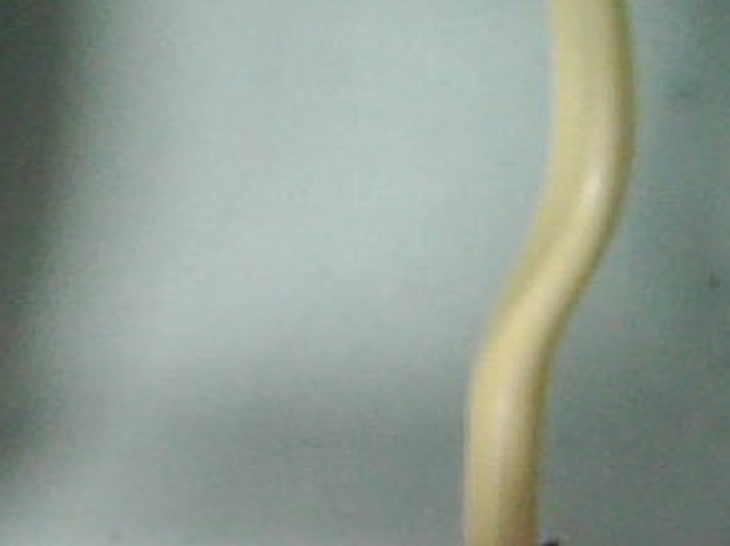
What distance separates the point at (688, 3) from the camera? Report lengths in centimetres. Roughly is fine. About 14 centimetres from the camera.
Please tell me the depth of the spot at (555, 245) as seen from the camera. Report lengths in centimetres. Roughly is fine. Close to 12 centimetres.
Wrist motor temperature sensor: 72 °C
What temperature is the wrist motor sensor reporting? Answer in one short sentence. The wrist motor sensor is reporting 72 °C.
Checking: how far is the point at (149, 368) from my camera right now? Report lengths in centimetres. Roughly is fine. Around 16 centimetres.
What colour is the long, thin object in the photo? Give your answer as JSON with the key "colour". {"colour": "pale yellow"}
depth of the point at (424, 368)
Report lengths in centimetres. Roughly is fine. The point at (424, 368) sits about 15 centimetres away.
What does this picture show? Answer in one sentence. It is a blurry close-up of a smooth, pale yellow, tube-like object with a gentle S-shaped bend against a plain grey-green background.
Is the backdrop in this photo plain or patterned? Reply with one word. Plain
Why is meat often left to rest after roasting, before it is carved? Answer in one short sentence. Resting helps the meat hold on to its juices when it is cut.
